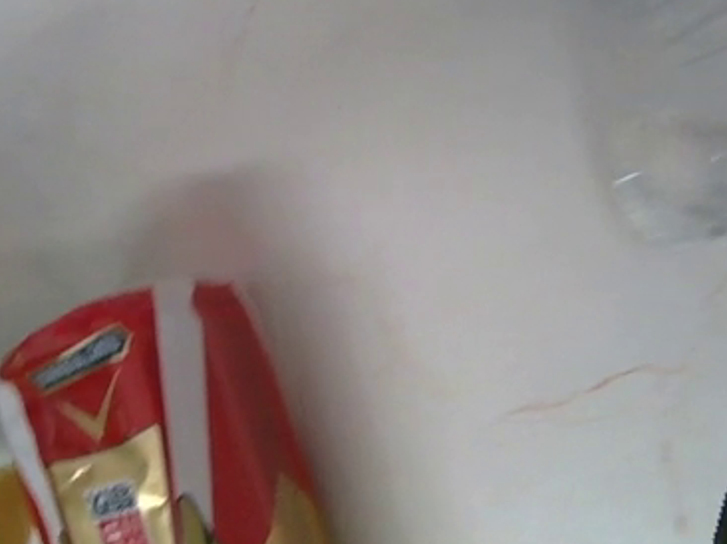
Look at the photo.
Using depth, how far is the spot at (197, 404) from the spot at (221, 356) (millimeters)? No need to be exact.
14 mm
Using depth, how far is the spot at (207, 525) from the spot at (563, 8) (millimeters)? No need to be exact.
152 mm
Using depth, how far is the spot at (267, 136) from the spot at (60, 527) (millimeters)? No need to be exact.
125 mm
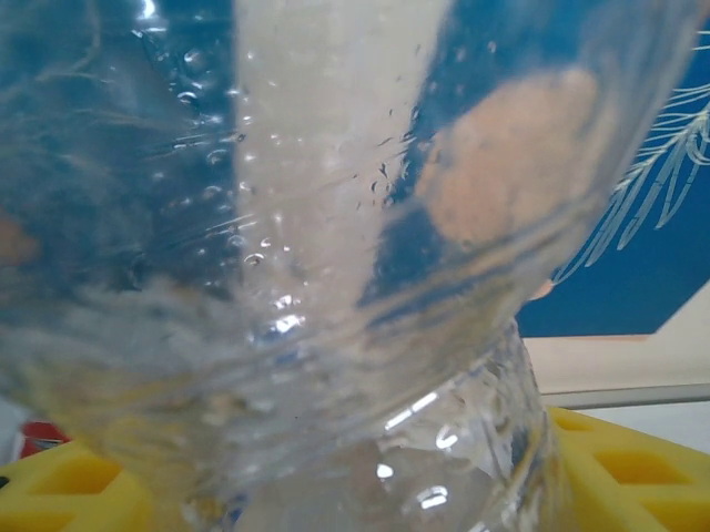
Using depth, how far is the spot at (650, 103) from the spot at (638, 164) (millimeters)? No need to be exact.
53 mm
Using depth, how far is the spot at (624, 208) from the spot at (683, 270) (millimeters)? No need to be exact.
158 mm
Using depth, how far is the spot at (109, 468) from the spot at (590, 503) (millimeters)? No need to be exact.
76 mm
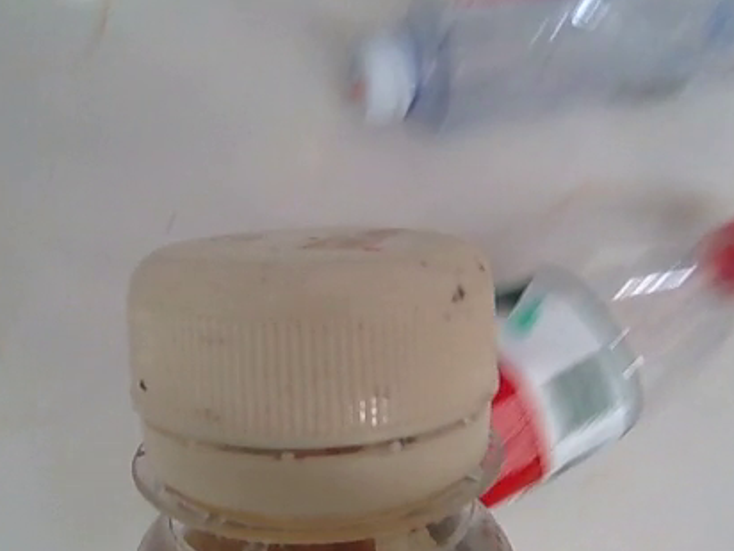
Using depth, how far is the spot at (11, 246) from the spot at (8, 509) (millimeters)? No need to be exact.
96 mm
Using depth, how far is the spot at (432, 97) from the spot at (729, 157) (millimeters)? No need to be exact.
165 mm
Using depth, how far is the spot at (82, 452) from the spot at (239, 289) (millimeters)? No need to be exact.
205 mm
